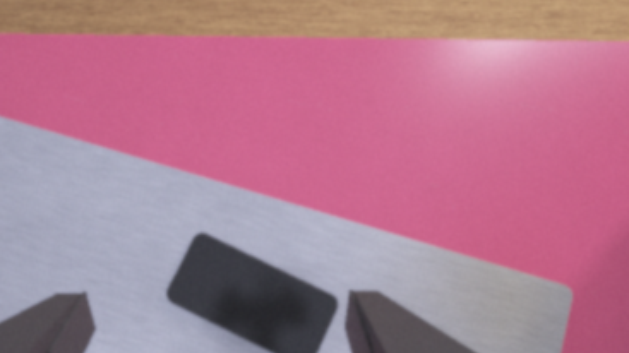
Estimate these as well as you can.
Nearer to the end effector: point [592, 261] or the phone? -> the phone
I need to line up with point [561, 352]. How far sideways (centimetres)? -> 27.6 cm right
How deep is point [561, 352] relative to the fingertips, in the gripper's pointing direction (centimetres)? -> 16.5 cm
How far is it, along the gripper's heading, from the fingertips to point [91, 251] (centimetres)? -> 22.8 cm
how far up or down should you move the gripper, in its own frame, to line up on point [561, 352] (centimetres)? -> 19.0 cm down
Determine the left-right offset of point [91, 251] from the fingertips. I need it in centimetres. -> 14.1 cm left
